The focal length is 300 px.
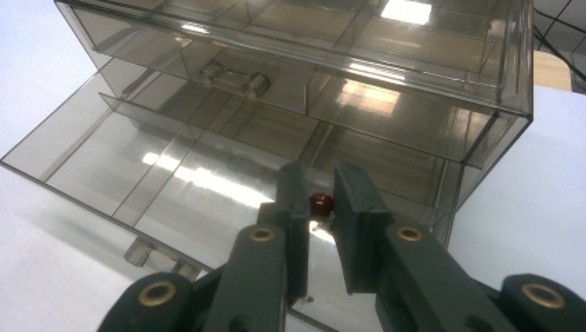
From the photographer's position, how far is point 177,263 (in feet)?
0.431

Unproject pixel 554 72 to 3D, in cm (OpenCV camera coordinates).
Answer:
(26.7, -9.5, 30.3)

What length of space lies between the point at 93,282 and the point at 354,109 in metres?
0.177

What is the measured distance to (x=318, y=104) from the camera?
138 mm

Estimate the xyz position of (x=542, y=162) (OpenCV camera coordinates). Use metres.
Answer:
(0.178, -0.002, 0.213)

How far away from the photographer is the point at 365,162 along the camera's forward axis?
216 millimetres

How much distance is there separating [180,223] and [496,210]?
0.205 metres

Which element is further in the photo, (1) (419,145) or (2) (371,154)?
(2) (371,154)

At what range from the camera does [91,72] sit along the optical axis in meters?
0.299

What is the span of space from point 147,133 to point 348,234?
21.6 centimetres

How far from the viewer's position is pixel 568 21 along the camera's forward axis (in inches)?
51.07

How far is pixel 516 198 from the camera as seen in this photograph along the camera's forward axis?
0.197m

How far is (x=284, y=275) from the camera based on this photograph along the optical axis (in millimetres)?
58

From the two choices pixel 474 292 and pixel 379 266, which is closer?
pixel 474 292

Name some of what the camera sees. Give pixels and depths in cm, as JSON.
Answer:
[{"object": "small dark-red round bead", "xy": [321, 204], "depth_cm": 9.8}]

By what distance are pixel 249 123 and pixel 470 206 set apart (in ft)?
0.552

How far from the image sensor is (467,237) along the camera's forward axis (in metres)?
0.183

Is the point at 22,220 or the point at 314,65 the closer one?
the point at 314,65
